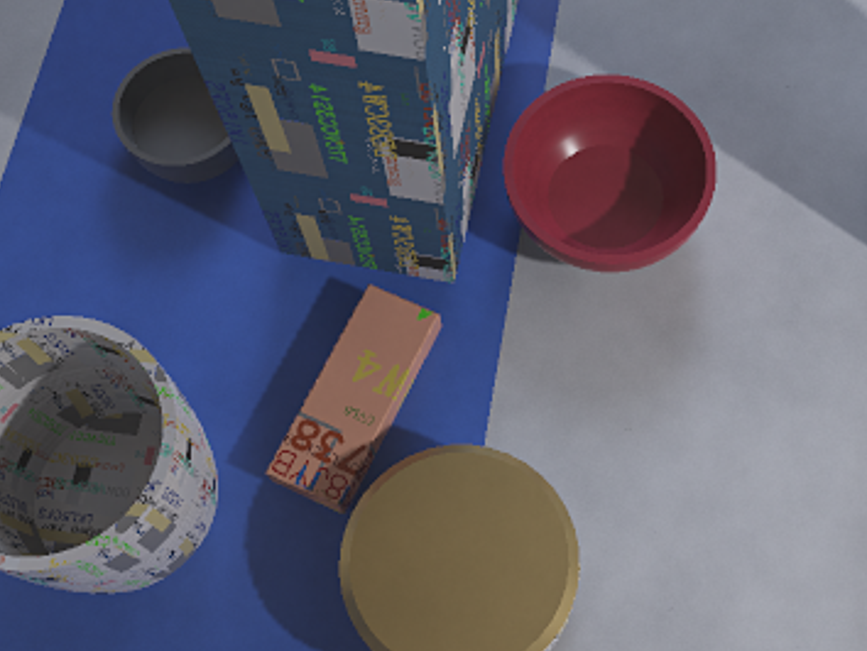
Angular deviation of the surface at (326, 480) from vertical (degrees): 89 deg
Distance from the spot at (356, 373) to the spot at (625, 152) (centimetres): 15.1 cm
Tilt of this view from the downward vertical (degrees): 21 deg
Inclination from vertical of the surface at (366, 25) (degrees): 0 deg
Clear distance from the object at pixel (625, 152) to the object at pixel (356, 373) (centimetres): 4.7 cm
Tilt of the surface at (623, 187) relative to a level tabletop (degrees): 0 deg
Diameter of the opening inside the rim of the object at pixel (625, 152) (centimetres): 7.8 cm
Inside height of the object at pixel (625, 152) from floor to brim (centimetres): 2.7 cm
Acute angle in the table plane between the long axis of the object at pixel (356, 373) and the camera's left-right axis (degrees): 64 deg
